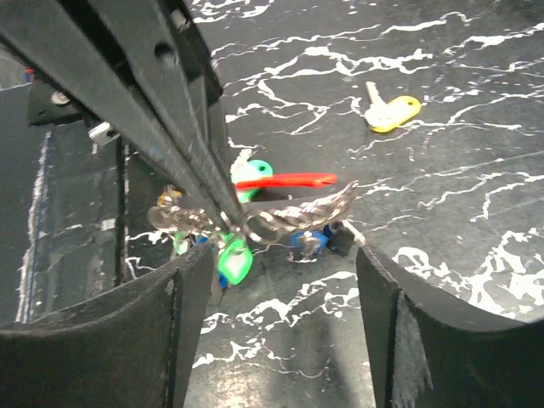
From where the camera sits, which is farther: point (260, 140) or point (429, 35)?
point (429, 35)

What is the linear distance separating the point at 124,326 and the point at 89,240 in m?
0.242

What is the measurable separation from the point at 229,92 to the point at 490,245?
0.823 feet

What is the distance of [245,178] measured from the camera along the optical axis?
287mm

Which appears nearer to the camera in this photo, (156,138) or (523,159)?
(156,138)

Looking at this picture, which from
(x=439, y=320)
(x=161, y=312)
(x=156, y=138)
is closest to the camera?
(x=439, y=320)

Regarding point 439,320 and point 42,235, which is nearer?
point 439,320

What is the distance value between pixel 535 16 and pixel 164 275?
414 mm

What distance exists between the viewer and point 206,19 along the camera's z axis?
1.282 feet

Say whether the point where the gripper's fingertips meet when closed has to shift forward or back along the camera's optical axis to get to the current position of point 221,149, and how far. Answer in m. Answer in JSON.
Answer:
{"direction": "forward", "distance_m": 0.052}

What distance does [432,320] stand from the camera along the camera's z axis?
0.070m

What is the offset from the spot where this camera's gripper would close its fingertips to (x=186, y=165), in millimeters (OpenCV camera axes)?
(-42, -36, 17)

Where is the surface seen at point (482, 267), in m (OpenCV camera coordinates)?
(0.145, 0.044, 0.241)

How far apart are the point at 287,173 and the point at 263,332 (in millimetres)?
122

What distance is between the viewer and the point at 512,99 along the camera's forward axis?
29.6 cm

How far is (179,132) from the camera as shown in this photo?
15.9 centimetres

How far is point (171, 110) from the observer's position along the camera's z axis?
0.157m

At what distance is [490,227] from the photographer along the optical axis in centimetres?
25.2

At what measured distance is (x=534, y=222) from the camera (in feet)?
0.816

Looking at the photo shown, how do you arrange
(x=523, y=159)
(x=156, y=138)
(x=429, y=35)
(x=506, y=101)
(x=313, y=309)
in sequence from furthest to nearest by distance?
(x=429, y=35) → (x=506, y=101) → (x=523, y=159) → (x=313, y=309) → (x=156, y=138)

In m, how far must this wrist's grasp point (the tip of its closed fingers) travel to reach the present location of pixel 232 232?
0.041

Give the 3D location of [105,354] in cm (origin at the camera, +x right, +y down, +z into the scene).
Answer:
(-3.2, 2.9, 7.4)

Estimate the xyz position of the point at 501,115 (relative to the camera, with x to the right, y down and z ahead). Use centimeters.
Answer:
(19.1, -7.4, 29.1)

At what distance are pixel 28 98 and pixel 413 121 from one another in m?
0.360

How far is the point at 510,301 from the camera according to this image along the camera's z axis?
0.751 ft

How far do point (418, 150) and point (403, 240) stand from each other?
0.257ft

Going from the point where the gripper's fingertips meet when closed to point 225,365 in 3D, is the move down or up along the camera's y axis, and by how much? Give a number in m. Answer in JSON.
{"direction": "down", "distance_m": 0.085}
